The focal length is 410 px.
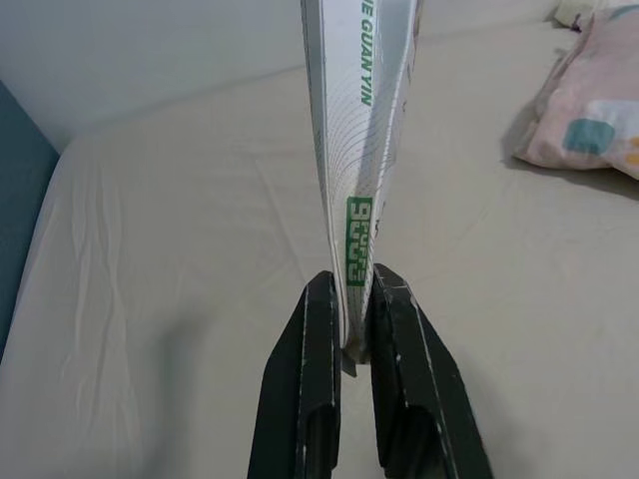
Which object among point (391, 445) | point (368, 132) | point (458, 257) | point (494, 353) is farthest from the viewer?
point (458, 257)

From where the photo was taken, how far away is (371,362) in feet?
0.296

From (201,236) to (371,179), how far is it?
0.538m

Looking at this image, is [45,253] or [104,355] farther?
[45,253]

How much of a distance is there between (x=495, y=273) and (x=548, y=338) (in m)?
0.089

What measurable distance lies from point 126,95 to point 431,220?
67.7cm

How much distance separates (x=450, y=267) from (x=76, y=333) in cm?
48.1

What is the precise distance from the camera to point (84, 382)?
483 millimetres

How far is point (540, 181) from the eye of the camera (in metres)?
0.542

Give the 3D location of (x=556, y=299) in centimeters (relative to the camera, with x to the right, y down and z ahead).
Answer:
(25.4, 6.5, 44.3)

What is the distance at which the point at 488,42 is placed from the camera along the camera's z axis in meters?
0.837

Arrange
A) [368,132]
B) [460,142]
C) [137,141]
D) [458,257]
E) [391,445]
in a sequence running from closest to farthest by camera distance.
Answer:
[391,445] → [368,132] → [458,257] → [460,142] → [137,141]

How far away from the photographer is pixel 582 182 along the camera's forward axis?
52.8 centimetres

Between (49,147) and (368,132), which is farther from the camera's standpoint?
(49,147)

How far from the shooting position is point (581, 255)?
0.469 meters

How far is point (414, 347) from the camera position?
0.247 feet

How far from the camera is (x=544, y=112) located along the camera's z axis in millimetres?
527

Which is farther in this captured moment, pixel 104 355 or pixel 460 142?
pixel 460 142

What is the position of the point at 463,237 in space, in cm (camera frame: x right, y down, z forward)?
(17.7, -0.3, 51.3)

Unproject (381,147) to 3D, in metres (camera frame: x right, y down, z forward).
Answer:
(0.014, -0.022, 0.098)

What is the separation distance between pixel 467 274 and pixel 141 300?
418mm

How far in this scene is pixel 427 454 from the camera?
0.067m

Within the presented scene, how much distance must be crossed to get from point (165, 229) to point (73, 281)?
0.145m
